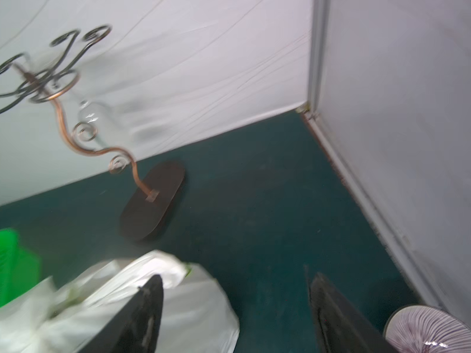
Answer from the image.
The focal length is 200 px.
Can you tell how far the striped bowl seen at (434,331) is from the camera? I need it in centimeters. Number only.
26.1
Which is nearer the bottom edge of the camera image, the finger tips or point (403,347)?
point (403,347)
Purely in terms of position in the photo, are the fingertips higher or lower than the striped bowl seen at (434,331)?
higher
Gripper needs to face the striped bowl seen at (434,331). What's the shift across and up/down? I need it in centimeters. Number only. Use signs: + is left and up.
(-26.2, -20.5)
